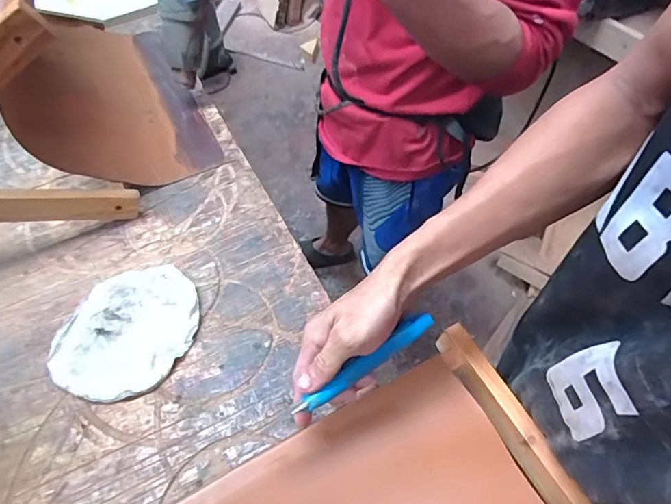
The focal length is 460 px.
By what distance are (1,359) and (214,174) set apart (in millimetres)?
347

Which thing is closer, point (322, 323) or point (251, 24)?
point (322, 323)

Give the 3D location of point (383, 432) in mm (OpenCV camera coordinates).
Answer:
(44, 166, 428)

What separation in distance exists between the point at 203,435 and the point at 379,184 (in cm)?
50.1

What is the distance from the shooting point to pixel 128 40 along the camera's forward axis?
91.2cm

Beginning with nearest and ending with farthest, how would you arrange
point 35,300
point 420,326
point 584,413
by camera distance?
point 584,413, point 420,326, point 35,300

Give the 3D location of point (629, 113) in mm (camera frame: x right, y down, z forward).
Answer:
(218, -103, 353)

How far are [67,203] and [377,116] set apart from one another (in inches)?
17.38

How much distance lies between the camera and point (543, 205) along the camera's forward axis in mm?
374

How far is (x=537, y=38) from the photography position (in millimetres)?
502

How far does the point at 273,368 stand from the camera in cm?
49.0

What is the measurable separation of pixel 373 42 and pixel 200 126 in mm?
312

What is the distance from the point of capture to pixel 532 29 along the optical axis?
498 millimetres

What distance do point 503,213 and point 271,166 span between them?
1.570 meters

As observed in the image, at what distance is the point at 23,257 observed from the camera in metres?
0.599

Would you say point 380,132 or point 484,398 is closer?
point 484,398

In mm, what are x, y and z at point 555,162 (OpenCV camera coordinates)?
(168, -69, 363)

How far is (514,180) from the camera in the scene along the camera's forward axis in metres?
0.370

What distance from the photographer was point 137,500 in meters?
0.417

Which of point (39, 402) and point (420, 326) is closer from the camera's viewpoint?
point (420, 326)

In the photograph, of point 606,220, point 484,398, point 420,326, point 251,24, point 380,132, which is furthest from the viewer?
point 251,24

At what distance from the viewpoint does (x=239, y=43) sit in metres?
2.355

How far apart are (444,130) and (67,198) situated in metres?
0.529
